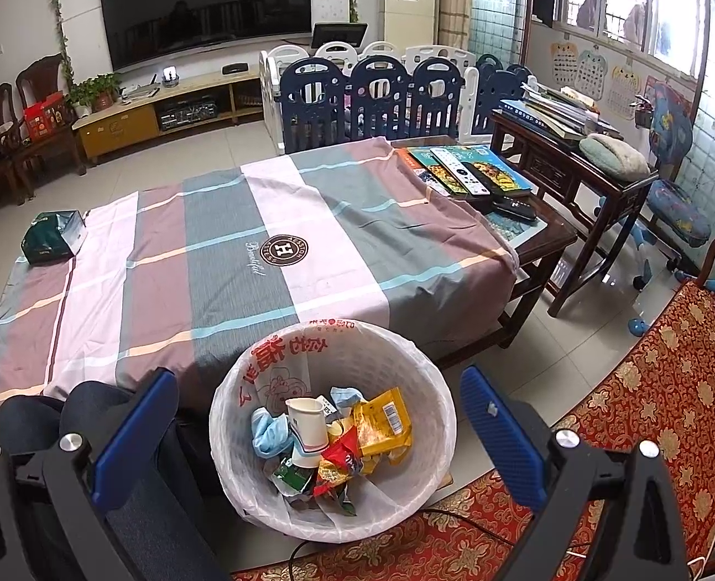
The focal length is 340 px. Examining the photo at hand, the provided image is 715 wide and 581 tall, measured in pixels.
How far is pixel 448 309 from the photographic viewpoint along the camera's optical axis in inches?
21.81

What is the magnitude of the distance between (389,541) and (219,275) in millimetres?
472

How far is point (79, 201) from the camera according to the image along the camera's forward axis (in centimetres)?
156.5

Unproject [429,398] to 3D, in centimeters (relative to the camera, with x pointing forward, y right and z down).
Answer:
(40.7, 9.2, 13.5)

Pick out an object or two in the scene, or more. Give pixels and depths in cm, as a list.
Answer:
- waste bin (429, 444): 38.7 cm

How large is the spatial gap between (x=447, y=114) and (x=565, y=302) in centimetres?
138.2

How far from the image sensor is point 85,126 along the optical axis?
5.331 feet

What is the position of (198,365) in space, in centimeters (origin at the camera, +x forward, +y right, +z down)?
(41.1, -20.9, 10.3)

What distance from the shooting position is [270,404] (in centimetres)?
45.3

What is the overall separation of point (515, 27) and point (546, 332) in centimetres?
243.6

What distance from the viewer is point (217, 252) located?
55.9cm

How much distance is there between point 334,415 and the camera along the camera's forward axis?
0.46m

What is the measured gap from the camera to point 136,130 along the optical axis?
1.86 metres

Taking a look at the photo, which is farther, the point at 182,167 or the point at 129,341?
the point at 182,167

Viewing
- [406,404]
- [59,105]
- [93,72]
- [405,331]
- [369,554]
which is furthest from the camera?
[93,72]

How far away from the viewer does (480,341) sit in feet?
3.09

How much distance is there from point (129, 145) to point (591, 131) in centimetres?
287.8
